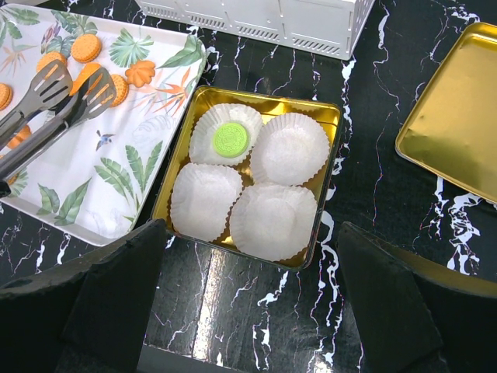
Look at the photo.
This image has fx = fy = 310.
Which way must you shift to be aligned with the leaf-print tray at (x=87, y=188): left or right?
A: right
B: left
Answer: B
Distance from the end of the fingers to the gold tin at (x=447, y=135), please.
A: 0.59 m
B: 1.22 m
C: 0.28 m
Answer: C
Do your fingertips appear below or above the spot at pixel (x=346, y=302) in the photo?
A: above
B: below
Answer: A
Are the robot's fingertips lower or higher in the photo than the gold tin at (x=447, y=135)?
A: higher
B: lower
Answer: B
